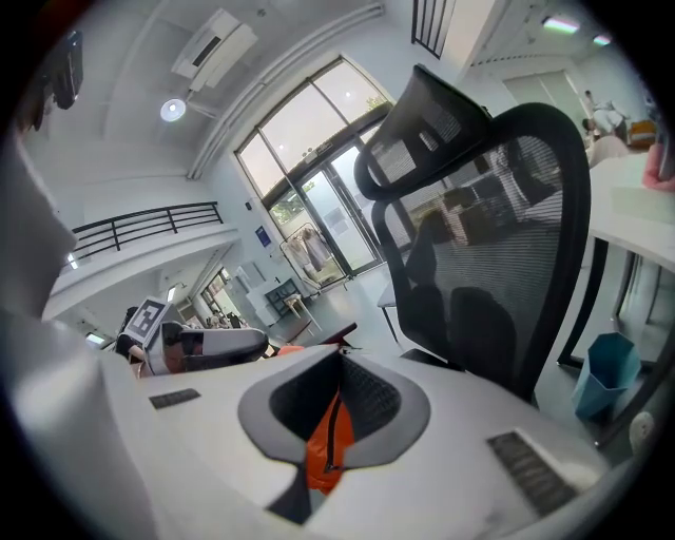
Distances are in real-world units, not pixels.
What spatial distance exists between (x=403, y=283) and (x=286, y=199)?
3346 mm

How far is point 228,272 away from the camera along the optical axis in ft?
12.83

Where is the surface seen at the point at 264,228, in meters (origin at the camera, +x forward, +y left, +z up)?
(3.168, 1.605, 0.842)

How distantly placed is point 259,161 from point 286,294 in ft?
9.98

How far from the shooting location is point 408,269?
1.201ft

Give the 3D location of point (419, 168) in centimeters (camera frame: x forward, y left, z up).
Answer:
(23.9, -14.1, 17.6)

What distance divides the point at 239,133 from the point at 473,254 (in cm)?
453.8

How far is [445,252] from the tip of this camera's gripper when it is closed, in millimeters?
264

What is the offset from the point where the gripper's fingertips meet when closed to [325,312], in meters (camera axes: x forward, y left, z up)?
(2.354, 0.219, -0.654)

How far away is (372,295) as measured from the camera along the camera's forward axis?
84.82 inches

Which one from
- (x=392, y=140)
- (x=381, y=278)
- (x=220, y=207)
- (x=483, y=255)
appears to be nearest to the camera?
(x=483, y=255)

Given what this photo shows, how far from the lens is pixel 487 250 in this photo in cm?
18.2

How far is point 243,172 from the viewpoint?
3.03 metres

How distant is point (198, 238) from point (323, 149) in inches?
117.41

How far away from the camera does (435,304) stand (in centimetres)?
31.4

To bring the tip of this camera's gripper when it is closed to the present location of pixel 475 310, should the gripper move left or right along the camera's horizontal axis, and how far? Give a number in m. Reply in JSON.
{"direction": "right", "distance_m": 0.239}

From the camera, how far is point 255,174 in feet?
10.12

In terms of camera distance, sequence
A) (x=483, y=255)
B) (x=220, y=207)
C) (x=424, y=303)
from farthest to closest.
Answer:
(x=220, y=207) > (x=424, y=303) > (x=483, y=255)

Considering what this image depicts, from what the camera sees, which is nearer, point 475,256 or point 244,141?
point 475,256

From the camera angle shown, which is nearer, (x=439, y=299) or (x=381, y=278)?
(x=439, y=299)

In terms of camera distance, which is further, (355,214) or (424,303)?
(355,214)

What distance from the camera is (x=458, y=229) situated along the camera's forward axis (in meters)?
0.22

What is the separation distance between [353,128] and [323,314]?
322.8cm

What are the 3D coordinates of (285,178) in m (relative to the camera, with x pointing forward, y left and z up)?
(2.935, 1.112, 1.823)

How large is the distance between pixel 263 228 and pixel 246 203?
714mm

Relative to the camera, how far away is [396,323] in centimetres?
142.8

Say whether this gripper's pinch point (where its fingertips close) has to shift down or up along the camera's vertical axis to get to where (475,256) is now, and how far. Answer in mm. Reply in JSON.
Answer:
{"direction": "up", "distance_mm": 70}
